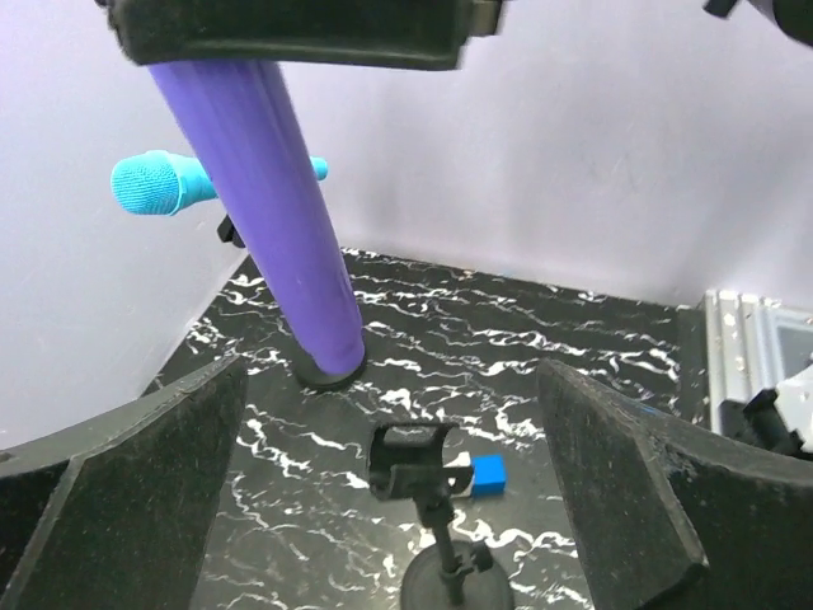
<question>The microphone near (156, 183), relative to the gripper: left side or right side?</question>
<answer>left</answer>
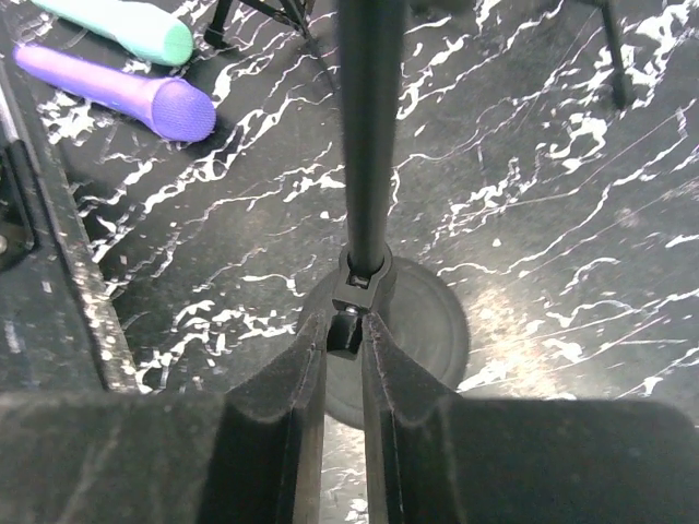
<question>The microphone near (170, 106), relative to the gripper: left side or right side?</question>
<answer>left</answer>
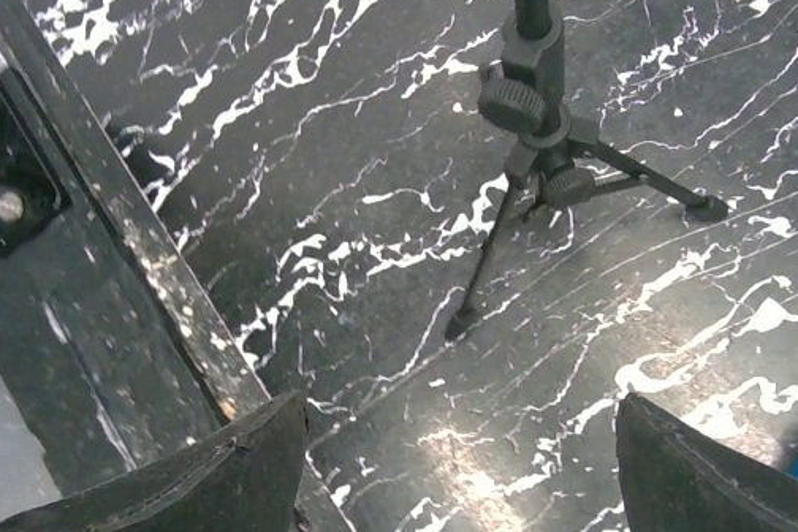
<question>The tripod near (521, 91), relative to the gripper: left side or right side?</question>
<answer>right</answer>
